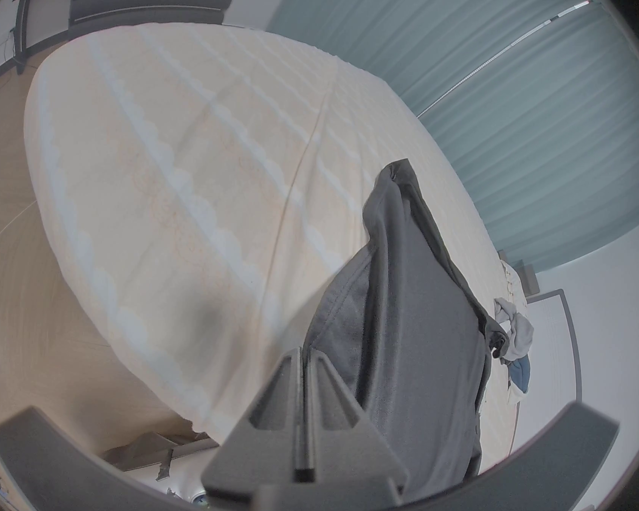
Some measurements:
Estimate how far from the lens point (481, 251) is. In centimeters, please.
approx. 66.4cm
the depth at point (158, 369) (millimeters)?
approx. 76mm
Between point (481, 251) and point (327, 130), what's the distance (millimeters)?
approx. 785mm
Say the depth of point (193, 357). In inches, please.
approx. 3.4in
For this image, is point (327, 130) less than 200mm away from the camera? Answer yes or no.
no
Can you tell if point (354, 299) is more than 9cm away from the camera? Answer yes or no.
yes
